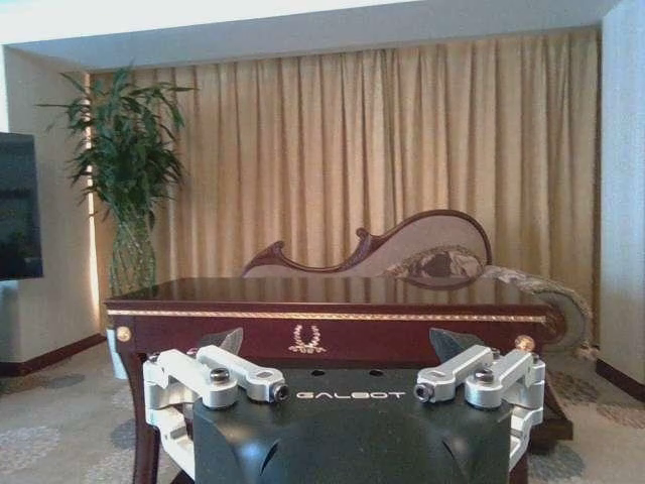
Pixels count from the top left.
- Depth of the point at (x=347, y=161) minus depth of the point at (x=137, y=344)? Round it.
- 2.0m.
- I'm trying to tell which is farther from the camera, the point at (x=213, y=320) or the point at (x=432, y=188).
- The point at (x=432, y=188).
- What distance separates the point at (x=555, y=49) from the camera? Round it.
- 2.9m.
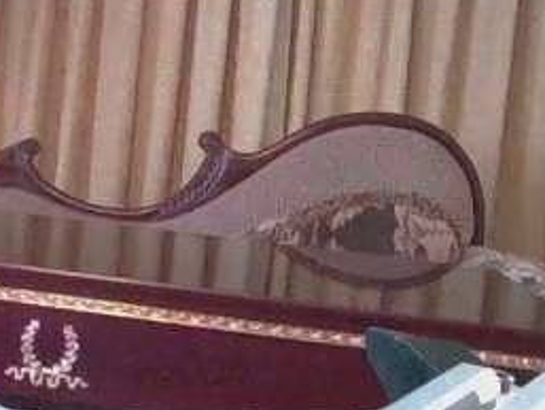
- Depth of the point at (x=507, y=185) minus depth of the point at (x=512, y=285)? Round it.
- 1.9m.
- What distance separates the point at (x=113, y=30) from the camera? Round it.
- 3.0m.
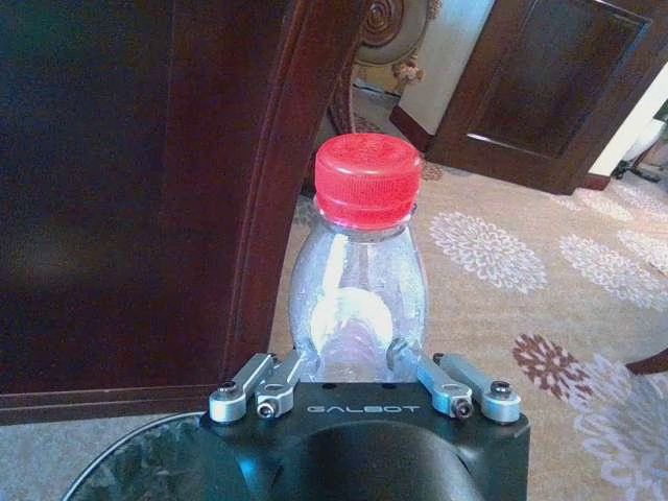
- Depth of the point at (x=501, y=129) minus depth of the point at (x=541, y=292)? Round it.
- 0.6m.
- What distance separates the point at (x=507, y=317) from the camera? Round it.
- 1.1m.
